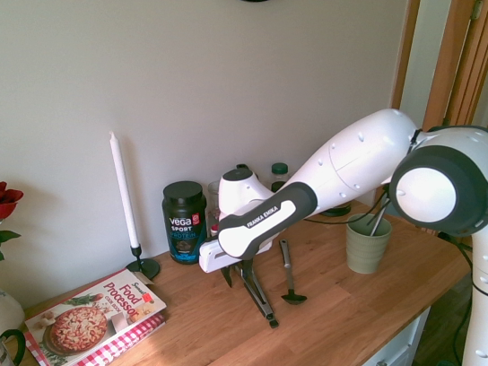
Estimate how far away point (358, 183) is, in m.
0.55
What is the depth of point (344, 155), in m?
0.54
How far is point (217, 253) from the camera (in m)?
0.88
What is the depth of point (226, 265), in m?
0.92
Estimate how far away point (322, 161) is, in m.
0.58
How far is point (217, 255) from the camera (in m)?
0.89
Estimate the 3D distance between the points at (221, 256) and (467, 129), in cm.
58.7
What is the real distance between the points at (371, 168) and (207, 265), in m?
0.49
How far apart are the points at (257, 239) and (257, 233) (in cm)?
1.2
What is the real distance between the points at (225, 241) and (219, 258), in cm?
18.4
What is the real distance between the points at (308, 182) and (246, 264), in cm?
43.3
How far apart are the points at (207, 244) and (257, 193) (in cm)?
19.0
